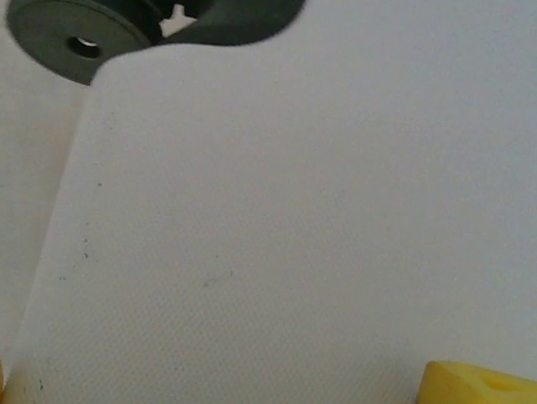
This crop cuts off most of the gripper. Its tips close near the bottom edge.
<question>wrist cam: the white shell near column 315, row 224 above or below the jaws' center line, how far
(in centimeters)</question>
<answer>2.3 up</answer>
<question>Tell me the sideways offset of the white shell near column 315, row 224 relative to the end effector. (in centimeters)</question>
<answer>2.3 right</answer>
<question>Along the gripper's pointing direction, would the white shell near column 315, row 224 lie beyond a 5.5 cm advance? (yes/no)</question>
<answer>no</answer>
